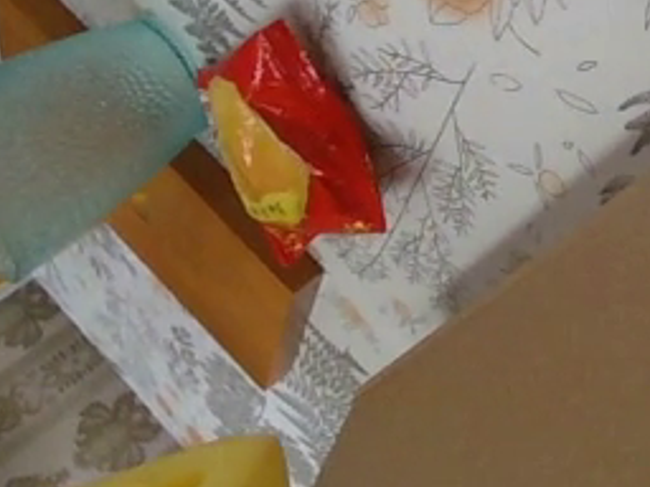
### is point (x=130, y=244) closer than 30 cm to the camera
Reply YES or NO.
NO.

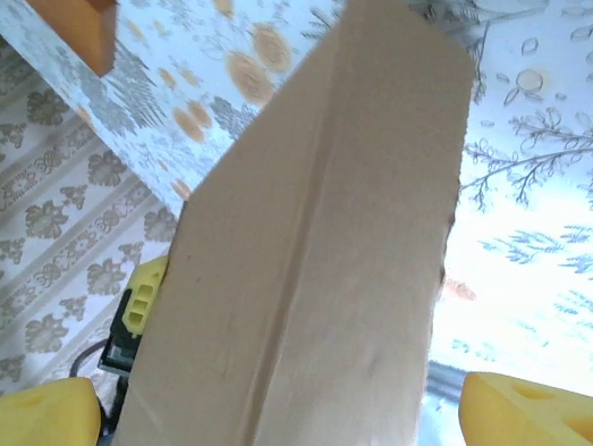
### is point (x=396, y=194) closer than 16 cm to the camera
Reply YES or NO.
YES.

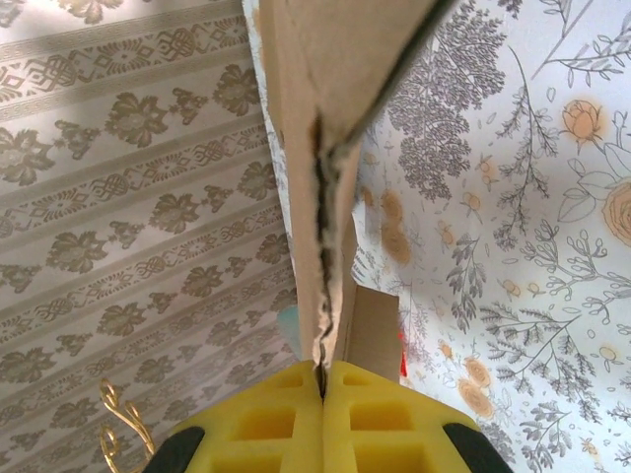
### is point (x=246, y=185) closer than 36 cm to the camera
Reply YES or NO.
NO.

